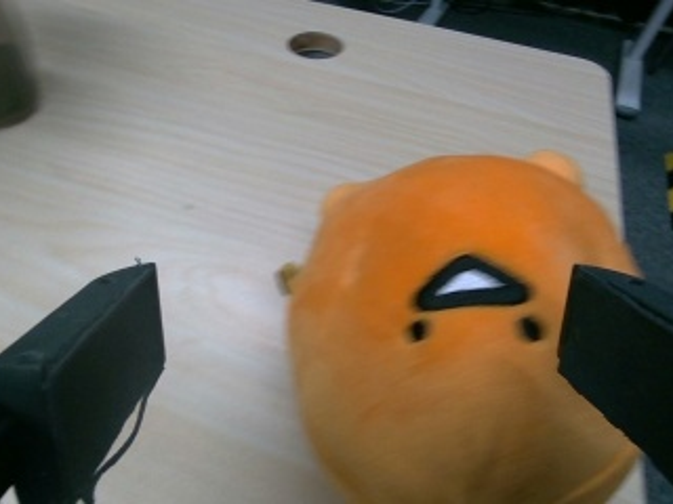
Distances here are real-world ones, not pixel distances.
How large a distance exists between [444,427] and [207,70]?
1.130 feet

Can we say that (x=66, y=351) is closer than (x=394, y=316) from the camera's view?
Yes

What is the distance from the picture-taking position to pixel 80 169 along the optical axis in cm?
28.5

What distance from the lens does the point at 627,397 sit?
3.02 inches

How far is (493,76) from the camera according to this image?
38.9 centimetres

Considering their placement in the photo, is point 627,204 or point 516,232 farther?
point 627,204

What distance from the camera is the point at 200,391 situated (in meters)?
0.20

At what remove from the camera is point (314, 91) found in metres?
0.36

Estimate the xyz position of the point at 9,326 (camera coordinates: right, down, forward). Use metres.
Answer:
(-0.160, 0.036, 0.216)

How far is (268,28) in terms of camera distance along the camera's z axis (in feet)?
1.37

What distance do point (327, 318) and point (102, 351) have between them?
76 millimetres

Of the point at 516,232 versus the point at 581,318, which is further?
the point at 516,232

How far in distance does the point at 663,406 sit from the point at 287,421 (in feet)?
0.51

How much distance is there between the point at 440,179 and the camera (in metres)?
0.14

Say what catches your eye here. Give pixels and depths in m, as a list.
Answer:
- plush (461,337): 0.100 m

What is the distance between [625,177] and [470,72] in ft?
3.77

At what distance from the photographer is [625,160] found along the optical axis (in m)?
1.36

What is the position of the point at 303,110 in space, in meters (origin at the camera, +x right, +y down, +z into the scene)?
(-0.025, -0.106, 0.341)
